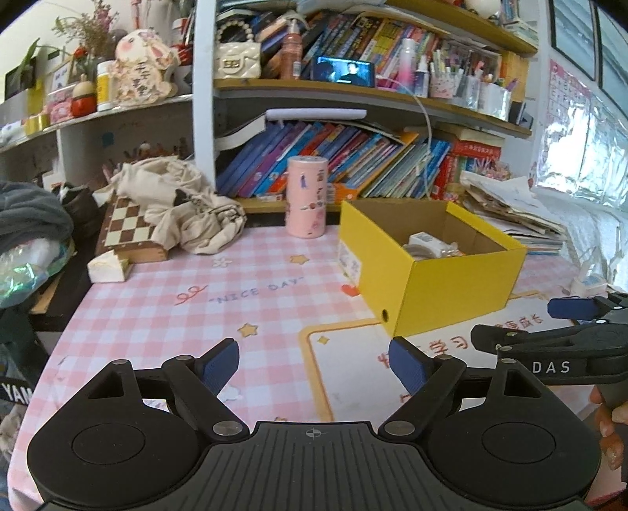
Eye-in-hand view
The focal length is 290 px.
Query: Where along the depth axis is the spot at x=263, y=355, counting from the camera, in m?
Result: 0.333 meters
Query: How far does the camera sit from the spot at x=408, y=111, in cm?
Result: 76.0 centimeters
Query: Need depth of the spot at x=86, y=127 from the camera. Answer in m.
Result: 0.580 meters
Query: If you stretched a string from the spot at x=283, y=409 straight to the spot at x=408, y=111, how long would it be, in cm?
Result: 85.0 centimeters
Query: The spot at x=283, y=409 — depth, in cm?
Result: 27.1 centimeters
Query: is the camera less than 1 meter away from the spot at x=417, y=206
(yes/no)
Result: yes
